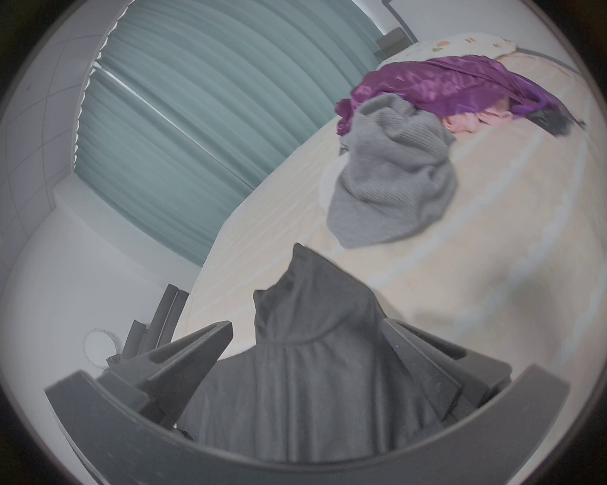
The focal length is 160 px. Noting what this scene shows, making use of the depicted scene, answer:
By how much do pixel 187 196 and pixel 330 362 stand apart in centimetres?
198.0

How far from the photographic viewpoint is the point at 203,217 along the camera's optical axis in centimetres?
171.5

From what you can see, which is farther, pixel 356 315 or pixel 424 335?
pixel 356 315

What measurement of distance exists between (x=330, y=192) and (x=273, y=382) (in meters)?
0.298

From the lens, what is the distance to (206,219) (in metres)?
1.733

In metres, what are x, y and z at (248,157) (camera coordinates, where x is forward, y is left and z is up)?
(1.277, 0.479, 0.738)

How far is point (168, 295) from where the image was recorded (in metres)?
1.603

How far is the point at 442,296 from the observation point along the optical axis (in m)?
0.110

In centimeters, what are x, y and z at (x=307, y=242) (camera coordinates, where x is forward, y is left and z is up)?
(28.7, -0.7, 0.0)

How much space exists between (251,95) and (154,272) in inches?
87.20

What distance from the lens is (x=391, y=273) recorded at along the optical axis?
15.6 centimetres

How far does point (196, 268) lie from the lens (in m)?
2.129

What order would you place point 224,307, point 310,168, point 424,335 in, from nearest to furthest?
point 424,335
point 224,307
point 310,168

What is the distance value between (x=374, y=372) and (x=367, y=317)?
1.90 inches

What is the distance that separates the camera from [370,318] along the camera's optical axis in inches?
5.15

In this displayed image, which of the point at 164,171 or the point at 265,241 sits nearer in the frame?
the point at 265,241

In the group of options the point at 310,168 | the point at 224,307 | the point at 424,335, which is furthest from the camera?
the point at 310,168

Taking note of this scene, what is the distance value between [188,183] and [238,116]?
86.0 centimetres

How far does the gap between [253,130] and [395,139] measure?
53.57 inches

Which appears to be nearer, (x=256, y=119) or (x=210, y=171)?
(x=256, y=119)

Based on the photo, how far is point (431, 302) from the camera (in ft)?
0.373

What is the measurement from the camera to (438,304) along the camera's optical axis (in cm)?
10.9

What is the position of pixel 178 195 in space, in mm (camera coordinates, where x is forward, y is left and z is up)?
(1490, 1390, 515)
